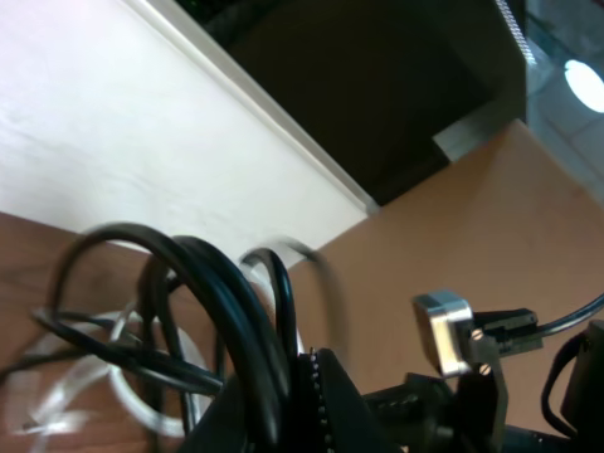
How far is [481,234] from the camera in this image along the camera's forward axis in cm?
90.3

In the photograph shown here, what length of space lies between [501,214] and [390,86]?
0.365 m

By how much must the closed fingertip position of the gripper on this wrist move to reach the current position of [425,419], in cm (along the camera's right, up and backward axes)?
(7.1, -7.1, -12.7)

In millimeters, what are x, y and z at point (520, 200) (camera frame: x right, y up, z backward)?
(463, 55, -877)

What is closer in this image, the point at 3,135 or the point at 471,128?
the point at 3,135

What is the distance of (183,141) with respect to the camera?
1.962ft

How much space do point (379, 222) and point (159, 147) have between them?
2.008 ft

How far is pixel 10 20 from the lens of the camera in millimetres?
382

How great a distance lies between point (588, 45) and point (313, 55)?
300.9 centimetres

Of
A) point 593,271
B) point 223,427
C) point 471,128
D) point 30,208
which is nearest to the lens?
point 223,427

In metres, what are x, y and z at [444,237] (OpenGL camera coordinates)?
(0.325, -0.025, -0.943)

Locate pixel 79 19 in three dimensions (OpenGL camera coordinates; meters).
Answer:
(-0.226, 0.211, -0.406)

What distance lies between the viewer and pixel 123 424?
55.1 centimetres

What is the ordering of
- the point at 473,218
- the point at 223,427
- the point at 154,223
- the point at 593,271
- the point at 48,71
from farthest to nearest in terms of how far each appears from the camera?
the point at 473,218, the point at 593,271, the point at 154,223, the point at 48,71, the point at 223,427

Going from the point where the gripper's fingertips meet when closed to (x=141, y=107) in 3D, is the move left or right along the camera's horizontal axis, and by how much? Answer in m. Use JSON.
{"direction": "left", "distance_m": 0.204}

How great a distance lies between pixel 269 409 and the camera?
2.69 inches

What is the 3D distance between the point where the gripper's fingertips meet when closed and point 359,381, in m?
0.934

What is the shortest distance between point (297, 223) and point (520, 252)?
47.4 cm

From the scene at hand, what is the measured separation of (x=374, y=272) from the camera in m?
1.010

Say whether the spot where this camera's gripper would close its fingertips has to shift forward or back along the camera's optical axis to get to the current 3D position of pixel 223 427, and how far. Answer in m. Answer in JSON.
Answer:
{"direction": "back", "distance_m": 0.035}

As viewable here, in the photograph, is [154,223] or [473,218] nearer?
[154,223]

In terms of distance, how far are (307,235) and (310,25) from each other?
50.3 centimetres

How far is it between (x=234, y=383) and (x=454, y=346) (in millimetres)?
174

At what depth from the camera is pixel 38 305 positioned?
1.768 ft

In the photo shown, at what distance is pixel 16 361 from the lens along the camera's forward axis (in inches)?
18.66

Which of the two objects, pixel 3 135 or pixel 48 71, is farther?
pixel 3 135

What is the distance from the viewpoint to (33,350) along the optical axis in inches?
19.65
